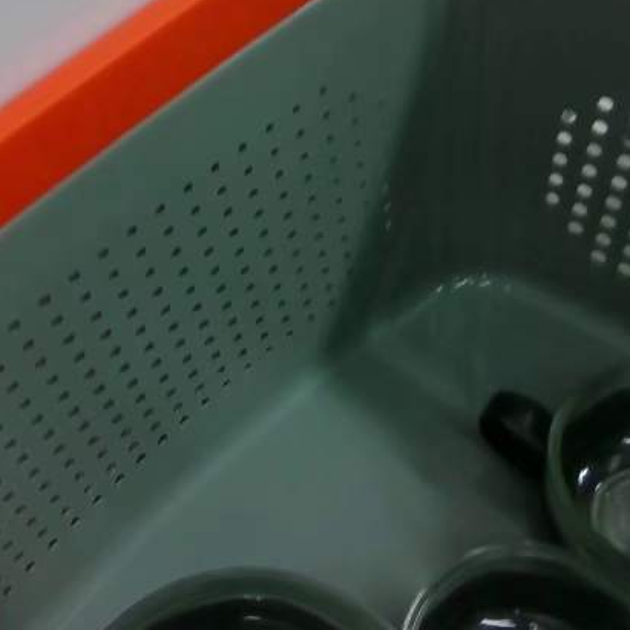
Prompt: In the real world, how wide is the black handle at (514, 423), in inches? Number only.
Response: 1.0

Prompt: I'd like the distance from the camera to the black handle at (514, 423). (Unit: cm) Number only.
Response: 32.4

